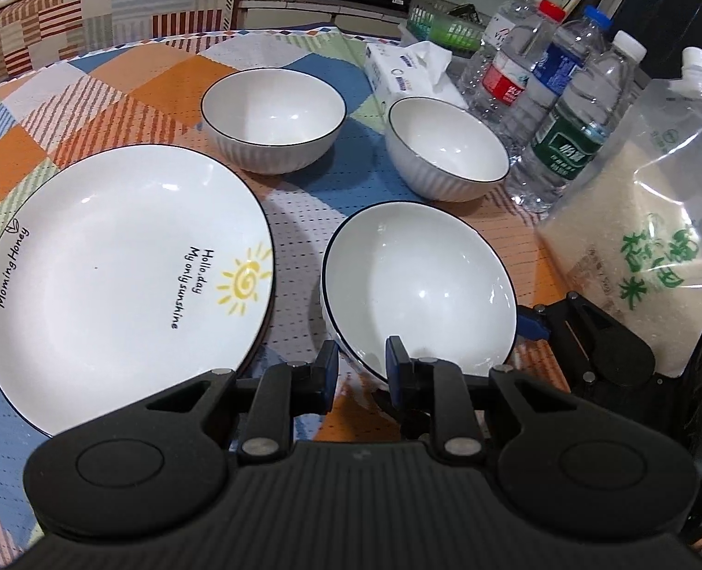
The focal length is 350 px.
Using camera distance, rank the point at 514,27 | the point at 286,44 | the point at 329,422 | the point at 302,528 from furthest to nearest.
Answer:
the point at 286,44
the point at 514,27
the point at 329,422
the point at 302,528

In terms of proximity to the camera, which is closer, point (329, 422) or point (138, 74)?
point (329, 422)

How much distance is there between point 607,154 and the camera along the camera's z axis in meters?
0.241

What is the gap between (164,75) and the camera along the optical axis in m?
0.325

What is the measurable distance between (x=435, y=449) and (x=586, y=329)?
0.556 feet

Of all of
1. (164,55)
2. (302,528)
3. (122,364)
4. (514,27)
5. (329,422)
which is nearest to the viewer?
(302,528)

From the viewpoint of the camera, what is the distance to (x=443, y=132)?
318 millimetres

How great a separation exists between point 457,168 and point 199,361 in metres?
0.289

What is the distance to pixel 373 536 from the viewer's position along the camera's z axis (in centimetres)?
4.0

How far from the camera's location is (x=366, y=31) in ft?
3.533

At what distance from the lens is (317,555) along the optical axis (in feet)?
0.119

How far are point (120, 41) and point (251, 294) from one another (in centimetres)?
126.2

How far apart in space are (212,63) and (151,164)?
0.254 metres

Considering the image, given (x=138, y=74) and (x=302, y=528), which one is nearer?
(x=302, y=528)

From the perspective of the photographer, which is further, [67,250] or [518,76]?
[518,76]

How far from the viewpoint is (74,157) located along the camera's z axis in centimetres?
24.0

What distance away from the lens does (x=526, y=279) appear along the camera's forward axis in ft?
0.969

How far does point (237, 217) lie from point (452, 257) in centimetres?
13.9

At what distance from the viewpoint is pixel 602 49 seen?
0.687 feet

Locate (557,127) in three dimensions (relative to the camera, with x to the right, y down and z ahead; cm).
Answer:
(19.6, -14.7, 26.1)

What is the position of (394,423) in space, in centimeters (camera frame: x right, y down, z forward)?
(2.7, 8.9, 20.8)

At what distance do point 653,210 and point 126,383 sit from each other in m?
0.379

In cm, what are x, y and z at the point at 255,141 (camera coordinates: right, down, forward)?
(-8.7, -12.9, 28.6)
